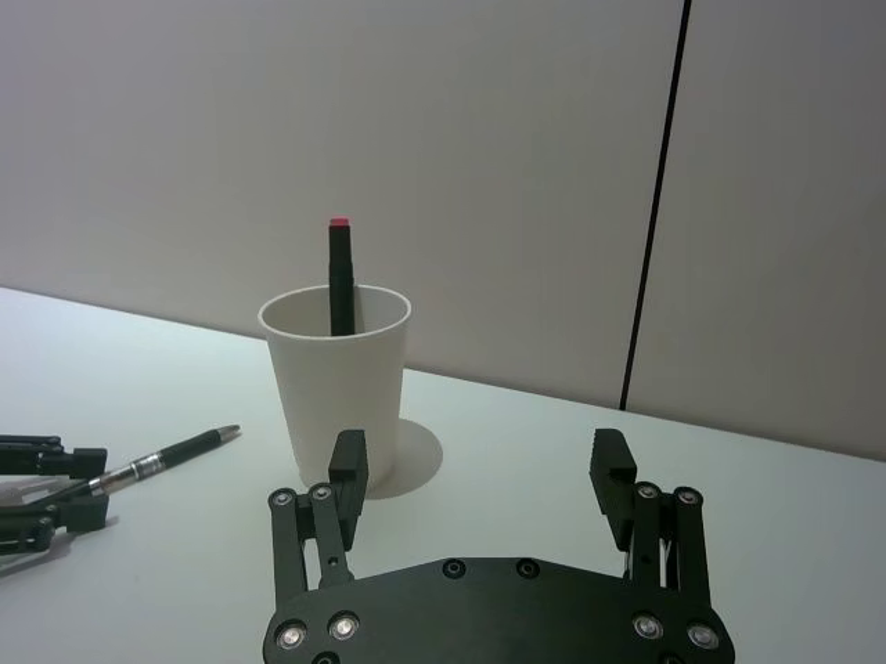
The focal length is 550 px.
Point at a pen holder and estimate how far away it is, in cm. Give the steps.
Location: (339, 383)
Edge pixels: (278, 385), (400, 385)
Span in pixels = 400 - 278 = 122 px
Real span ≈ 6.8 cm
Depth = focal length × real span / span in pixels = 550 × 6.8 / 122 = 30.7 cm
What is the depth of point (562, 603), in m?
0.107
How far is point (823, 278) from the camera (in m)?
0.351
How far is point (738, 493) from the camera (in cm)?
34.3
